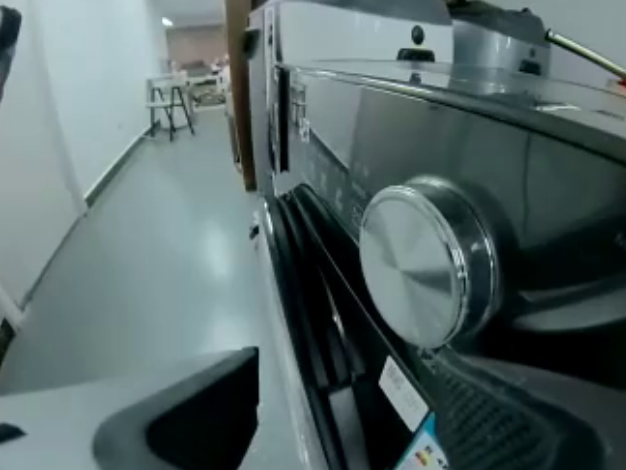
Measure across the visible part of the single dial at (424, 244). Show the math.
True span ≈ 5.5 cm
Endpoints: (406, 183), (454, 339)
Span in pixels = √((454 − 406)² + (339 − 183)²) = 163 px
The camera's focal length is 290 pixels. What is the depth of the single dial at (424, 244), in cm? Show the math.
Depth = focal length × true span ÷ span in pixels = 290 × 5.5 ÷ 163 = 9.8 cm
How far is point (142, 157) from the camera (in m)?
2.530
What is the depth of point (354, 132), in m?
0.155
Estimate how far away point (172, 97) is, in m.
2.962
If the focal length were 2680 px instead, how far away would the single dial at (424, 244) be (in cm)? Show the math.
Depth = focal length × true span ÷ span in pixels = 2680 × 5.5 ÷ 163 = 90.4 cm
